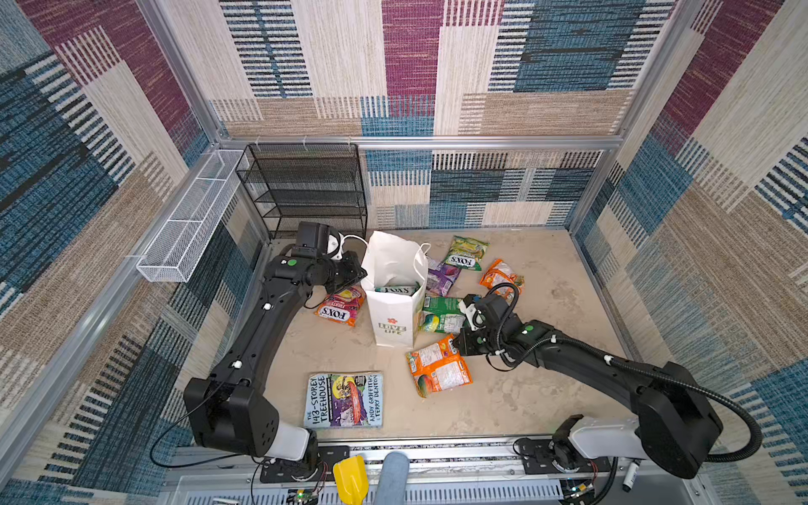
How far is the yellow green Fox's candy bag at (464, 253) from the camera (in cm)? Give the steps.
Opposite edges: (448, 249), (481, 257)
True span ≈ 12.1 cm
Span in the image = √((481 - 448)² + (257 - 249)²) = 34 px
Focal length ≈ 320 px
Depth = focal length × true span / span in the image = 320 × 12.1 / 34 = 113.9 cm
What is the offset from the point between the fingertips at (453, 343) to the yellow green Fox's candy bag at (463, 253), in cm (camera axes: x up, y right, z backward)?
24.9, 7.5, -26.9
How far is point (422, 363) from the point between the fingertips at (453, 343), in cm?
10.0
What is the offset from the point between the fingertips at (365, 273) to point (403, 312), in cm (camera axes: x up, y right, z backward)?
-9.2, 9.5, 2.8
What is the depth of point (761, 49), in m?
0.60
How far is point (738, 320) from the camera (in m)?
0.65
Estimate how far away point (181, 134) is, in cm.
81.5
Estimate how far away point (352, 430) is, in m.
0.79
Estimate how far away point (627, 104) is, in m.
0.92
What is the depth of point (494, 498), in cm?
70.8
